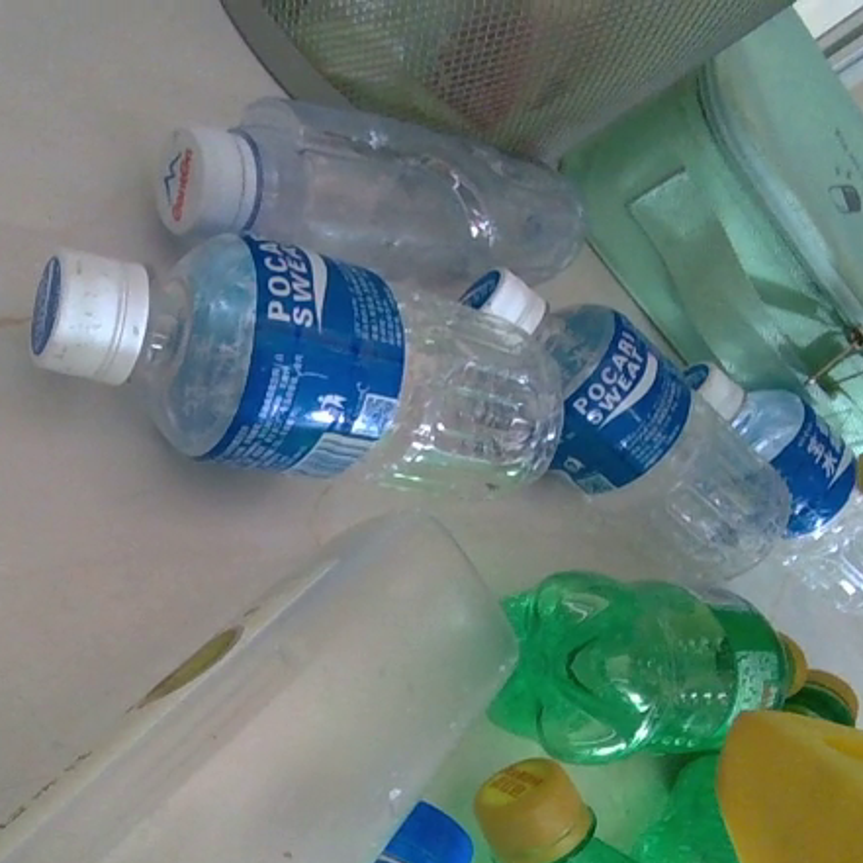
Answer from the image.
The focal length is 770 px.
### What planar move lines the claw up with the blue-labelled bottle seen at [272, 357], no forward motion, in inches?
Shift it 0.5 inches left and 0.6 inches up.

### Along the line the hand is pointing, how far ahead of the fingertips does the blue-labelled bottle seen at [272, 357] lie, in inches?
4.3 inches in the pointing direction.

